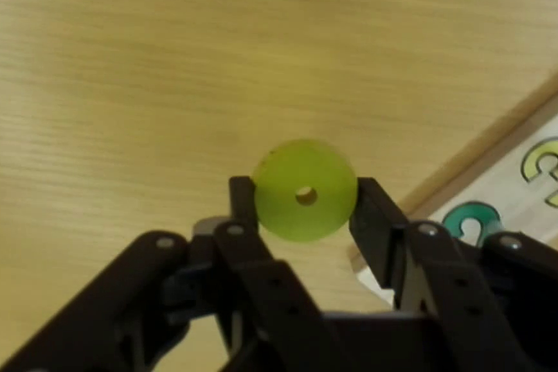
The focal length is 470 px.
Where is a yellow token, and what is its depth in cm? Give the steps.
Location: (283, 217)
Endpoints: (299, 139), (312, 241)
Apparent size = √((312 - 299)² + (241 - 139)²) = 103 px
Physical size ≈ 3.5 cm
Distance = focal length · physical size / apparent size = 470 · 3.5 / 103 = 16.0 cm
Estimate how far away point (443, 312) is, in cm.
8.8
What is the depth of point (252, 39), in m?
0.21
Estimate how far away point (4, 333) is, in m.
0.29
